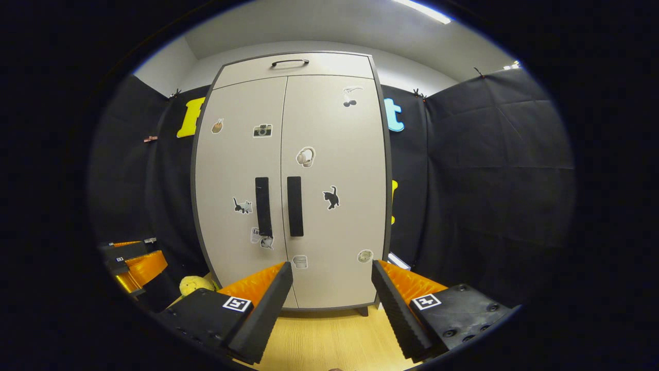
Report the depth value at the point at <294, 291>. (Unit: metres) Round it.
0.41 m.

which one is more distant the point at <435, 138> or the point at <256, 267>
The point at <435, 138>.

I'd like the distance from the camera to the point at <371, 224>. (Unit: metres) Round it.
0.41 m.

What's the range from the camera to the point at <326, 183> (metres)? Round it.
0.40 m.

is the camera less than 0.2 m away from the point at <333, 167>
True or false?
False.

